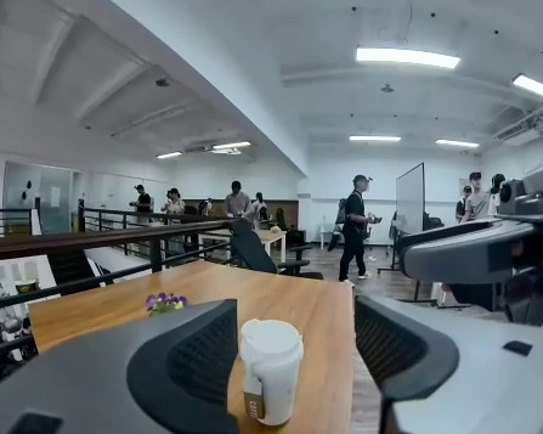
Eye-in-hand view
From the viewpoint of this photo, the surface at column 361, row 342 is 0.08 m away.
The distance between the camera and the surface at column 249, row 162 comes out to 6.06 m.
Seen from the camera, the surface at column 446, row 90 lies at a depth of 2.27 m.
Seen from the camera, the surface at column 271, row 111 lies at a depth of 2.67 m.
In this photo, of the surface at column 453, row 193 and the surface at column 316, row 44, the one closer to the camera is the surface at column 316, row 44.
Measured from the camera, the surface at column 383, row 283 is 2.44 m away.
